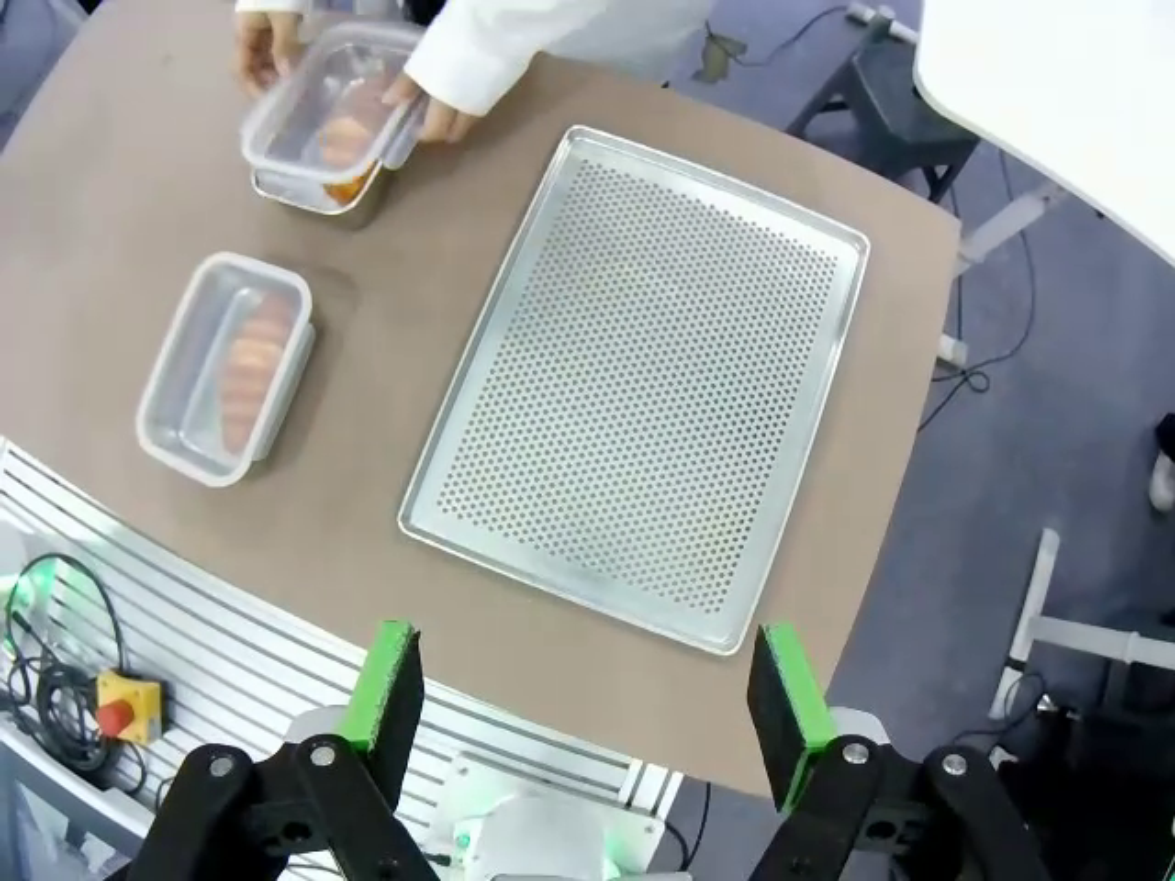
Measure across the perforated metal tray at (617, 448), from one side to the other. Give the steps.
True span ≈ 30.9 cm
Edge pixels: (477, 323), (808, 449)
Span in the image = √((808 - 477)² + (449 - 323)²) = 354 px
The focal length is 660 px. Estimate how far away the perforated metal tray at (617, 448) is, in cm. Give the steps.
Depth = focal length × true span / span in the image = 660 × 30.9 / 354 = 57.6 cm
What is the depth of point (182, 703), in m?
0.663
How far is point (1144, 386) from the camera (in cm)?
149.1
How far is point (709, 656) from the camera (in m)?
0.542
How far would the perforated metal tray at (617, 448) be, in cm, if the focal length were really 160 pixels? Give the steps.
Depth = focal length × true span / span in the image = 160 × 30.9 / 354 = 14.0 cm
